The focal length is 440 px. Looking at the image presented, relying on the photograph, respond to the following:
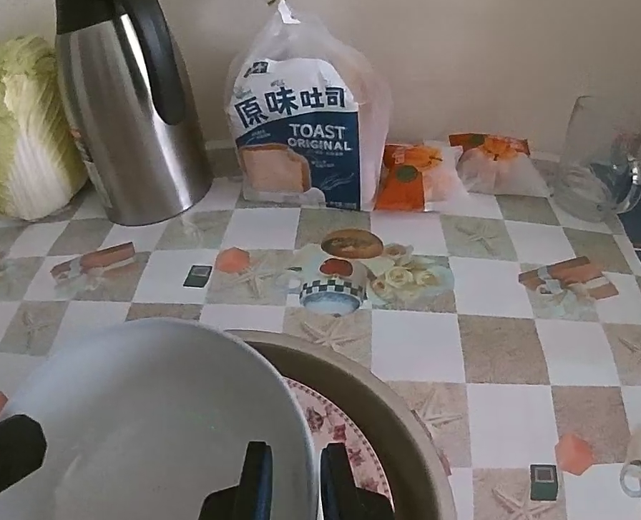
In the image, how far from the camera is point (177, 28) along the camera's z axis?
434 millimetres

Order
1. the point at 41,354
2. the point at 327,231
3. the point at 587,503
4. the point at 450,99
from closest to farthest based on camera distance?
the point at 587,503 < the point at 41,354 < the point at 327,231 < the point at 450,99

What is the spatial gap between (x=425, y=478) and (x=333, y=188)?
27.9 centimetres

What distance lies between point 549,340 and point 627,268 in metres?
0.151

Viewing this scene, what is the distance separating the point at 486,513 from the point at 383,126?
0.327 meters

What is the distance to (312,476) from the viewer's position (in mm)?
101

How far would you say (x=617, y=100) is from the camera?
1.432 feet

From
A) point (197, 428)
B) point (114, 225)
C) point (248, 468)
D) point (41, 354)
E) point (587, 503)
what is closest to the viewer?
point (248, 468)

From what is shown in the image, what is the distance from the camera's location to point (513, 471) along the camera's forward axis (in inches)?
9.25

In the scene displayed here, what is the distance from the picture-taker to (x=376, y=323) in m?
0.323

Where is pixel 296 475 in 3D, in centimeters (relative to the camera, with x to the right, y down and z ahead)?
(-0.6, 5.9, 11.0)

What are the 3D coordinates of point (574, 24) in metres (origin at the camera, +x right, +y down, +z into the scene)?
(0.289, -0.283, 0.389)

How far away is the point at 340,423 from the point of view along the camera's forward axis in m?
0.210

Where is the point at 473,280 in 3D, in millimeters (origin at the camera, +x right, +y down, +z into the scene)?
(127, 14, 351)

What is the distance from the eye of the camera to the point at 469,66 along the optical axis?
1.471 ft

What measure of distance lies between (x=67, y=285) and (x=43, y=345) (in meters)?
0.069

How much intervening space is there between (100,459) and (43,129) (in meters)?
0.378

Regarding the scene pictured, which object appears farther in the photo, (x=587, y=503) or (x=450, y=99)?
(x=450, y=99)

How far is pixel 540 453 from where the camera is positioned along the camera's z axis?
0.242 m

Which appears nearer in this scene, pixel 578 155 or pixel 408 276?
pixel 408 276

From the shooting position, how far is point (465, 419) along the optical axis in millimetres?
263

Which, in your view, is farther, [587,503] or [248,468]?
[587,503]

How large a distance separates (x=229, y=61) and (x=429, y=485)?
465 mm
